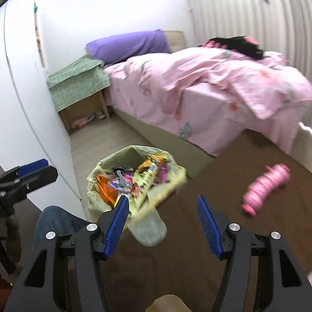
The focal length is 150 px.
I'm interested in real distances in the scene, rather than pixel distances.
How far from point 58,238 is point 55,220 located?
377 millimetres

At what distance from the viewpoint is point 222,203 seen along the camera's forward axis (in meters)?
0.233

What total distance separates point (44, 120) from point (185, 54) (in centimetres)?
94.8

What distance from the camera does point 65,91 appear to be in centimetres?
130.0

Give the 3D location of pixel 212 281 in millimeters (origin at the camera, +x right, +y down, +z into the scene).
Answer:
(77, 178, 142)

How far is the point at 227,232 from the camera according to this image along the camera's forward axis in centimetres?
6.9

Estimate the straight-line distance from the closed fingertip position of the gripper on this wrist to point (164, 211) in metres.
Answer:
0.123

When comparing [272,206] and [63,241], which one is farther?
[272,206]

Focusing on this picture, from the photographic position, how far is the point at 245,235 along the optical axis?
62 millimetres

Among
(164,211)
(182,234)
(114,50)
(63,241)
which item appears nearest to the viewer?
(63,241)

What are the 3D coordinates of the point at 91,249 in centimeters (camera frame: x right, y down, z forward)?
(-3.3, 4.5, 5.7)

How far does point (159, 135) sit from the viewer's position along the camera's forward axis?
0.983 metres

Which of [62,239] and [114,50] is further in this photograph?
[114,50]

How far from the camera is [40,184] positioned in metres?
0.116

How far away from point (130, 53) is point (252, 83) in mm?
1856

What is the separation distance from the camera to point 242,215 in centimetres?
20.9

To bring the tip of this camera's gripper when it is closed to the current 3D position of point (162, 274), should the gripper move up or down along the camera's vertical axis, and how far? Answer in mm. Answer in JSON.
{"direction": "down", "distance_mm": 128}

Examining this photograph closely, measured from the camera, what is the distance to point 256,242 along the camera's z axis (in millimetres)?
60

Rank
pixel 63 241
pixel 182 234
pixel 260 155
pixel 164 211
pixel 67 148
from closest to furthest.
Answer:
pixel 63 241 → pixel 182 234 → pixel 164 211 → pixel 260 155 → pixel 67 148

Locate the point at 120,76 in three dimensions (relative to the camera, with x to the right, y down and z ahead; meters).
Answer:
(-0.339, -0.736, 1.204)

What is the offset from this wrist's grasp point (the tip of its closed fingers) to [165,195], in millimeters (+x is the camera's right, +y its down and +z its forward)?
(10, 27, 123)

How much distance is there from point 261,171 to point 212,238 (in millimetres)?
277

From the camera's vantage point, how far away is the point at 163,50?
5.937 feet

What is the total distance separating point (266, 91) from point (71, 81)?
1707 millimetres

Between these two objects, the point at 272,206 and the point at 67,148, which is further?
the point at 67,148

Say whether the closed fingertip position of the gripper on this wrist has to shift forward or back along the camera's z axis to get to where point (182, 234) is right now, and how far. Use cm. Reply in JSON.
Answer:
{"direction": "forward", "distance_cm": 7.8}

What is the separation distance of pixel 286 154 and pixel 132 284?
459 millimetres
